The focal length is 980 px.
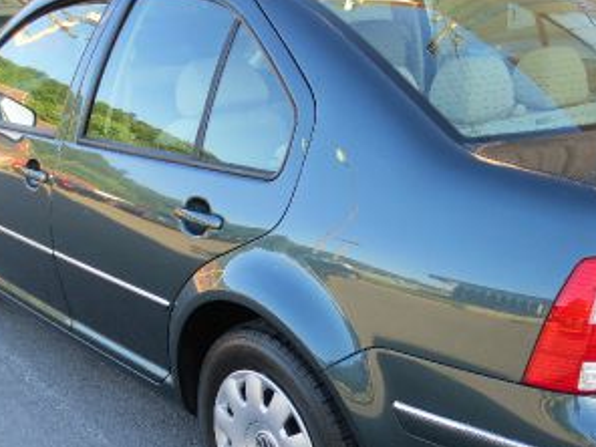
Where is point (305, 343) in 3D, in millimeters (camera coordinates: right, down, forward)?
(17, 299, 2424)

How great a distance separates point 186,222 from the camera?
2.80 meters

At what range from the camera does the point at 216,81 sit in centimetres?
290

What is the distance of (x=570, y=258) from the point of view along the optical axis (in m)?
1.97

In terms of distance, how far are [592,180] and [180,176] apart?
1264 millimetres

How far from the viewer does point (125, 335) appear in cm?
326

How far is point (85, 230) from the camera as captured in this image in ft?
10.8

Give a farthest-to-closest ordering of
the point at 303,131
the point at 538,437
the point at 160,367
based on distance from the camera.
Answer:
the point at 160,367 → the point at 303,131 → the point at 538,437

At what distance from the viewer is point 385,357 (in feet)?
7.38

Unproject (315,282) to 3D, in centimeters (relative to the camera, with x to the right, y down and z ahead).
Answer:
(4, 15, 240)

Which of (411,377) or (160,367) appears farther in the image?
(160,367)

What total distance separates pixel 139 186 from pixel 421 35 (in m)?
0.96

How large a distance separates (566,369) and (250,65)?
1.30 metres

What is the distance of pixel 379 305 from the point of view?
7.38 ft

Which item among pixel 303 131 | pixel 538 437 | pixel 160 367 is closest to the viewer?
pixel 538 437

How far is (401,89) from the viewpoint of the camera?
2431 millimetres

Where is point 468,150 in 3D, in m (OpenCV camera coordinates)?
(0.39, -0.17, 2.27)

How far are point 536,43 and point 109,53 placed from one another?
1.40m

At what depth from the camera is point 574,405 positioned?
1.97 meters

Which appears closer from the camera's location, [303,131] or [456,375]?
[456,375]

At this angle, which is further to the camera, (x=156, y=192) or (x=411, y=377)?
(x=156, y=192)

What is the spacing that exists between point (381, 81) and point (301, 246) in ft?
1.49

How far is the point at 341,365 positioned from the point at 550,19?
138cm
